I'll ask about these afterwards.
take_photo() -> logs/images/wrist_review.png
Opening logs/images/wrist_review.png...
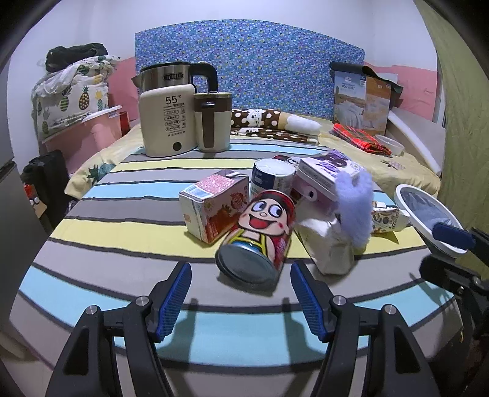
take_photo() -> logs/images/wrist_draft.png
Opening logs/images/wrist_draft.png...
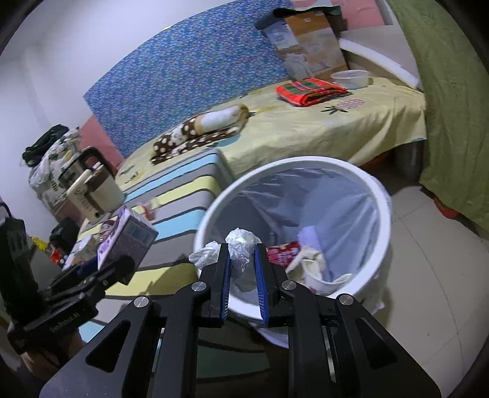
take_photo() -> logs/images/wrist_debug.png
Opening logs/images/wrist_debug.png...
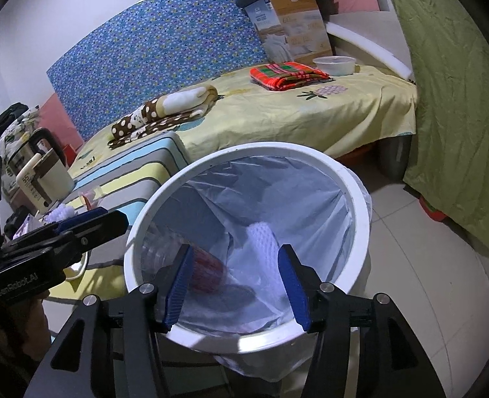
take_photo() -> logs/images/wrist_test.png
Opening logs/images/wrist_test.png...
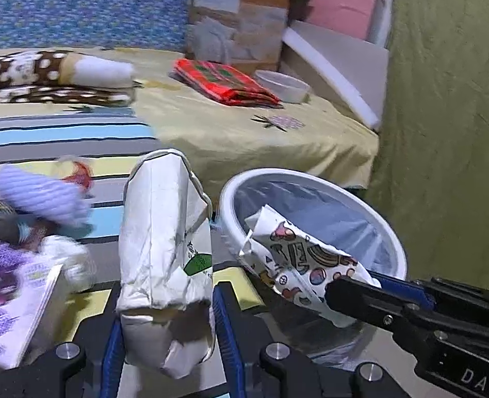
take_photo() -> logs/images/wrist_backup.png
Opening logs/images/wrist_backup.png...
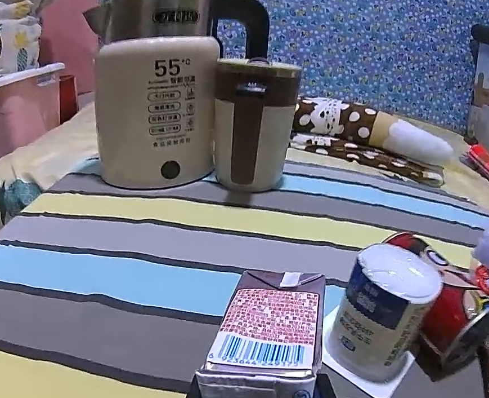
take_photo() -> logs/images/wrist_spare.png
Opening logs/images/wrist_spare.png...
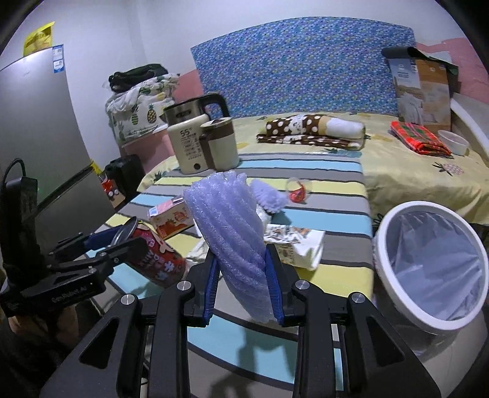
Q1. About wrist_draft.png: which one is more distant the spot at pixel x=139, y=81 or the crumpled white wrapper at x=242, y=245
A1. the spot at pixel x=139, y=81

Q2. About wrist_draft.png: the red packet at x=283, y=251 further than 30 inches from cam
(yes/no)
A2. no

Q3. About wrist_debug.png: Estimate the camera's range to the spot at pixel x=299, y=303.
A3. approx. 3.0 inches

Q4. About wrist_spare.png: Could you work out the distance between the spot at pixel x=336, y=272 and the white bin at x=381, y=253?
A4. approx. 2.6 inches

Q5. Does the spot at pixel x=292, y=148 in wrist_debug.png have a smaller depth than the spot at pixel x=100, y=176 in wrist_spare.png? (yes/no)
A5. yes

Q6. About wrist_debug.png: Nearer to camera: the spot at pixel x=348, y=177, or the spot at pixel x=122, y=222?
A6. the spot at pixel x=122, y=222

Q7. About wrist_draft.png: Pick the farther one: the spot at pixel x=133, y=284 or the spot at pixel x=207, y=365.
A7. the spot at pixel x=133, y=284

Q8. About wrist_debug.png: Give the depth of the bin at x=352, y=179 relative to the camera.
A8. approx. 6.7 inches

